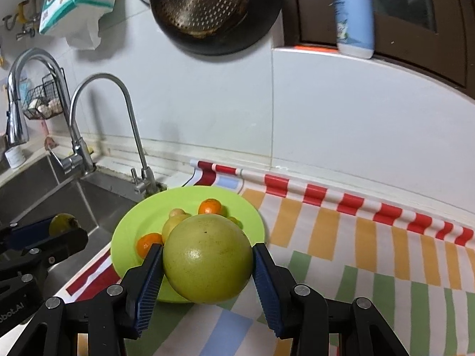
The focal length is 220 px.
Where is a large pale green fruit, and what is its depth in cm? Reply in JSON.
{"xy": [207, 261], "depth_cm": 9.5}
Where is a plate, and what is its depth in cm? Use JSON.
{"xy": [134, 225], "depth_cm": 32.8}
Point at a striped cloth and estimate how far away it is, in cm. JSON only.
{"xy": [365, 247], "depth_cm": 25.7}
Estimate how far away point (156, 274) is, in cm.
9.9
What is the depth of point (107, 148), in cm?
60.4
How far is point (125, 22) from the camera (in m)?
0.344
